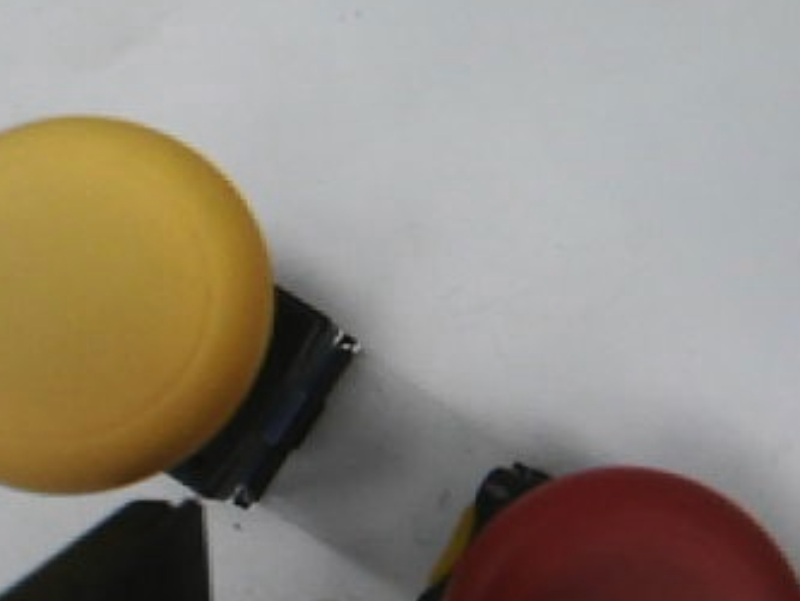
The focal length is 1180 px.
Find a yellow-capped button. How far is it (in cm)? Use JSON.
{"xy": [75, 304], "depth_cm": 11.8}
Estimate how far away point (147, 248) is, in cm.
12.0
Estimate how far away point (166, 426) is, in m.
0.117
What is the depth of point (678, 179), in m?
0.204
